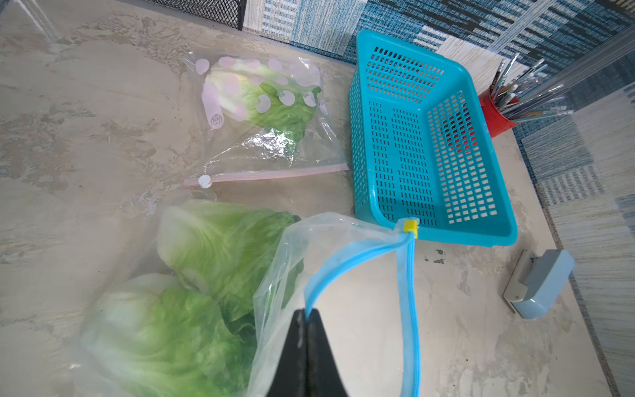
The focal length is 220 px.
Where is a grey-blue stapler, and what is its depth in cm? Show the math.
Position in the image: (535, 285)
Edges: (521, 317), (552, 249)
Size in pixels = sqrt((552 - 521)^2 + (317 - 249)^2) = 75 px
Physical size: about 14.4 cm
Distance = focal length * physical size / size in pixels = 220 * 14.4 / 75 = 42.2 cm
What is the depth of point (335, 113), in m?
0.458
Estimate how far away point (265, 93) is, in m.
0.320
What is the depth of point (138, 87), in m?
0.348
